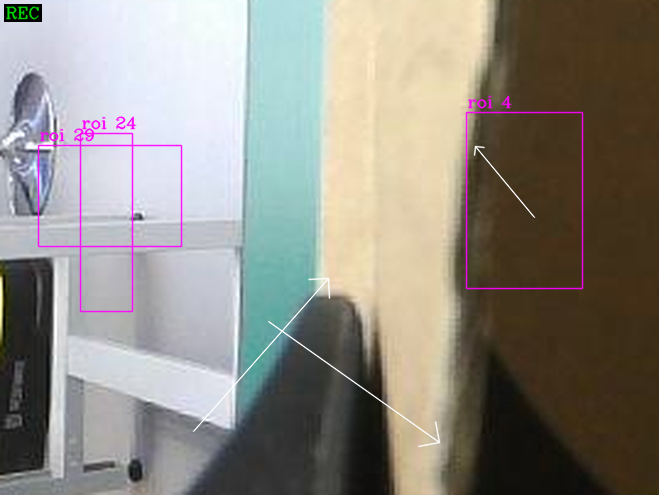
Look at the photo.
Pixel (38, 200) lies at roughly 2.90 metres from the camera.
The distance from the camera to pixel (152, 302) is 2.42 metres.
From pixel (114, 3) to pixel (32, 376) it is 0.80 metres.
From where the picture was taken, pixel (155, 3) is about 2.42 metres away.
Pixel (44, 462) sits 2.61 metres from the camera.
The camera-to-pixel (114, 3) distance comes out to 2.58 metres.
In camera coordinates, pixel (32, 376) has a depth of 2.61 metres.
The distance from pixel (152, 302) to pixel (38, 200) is 0.63 metres.
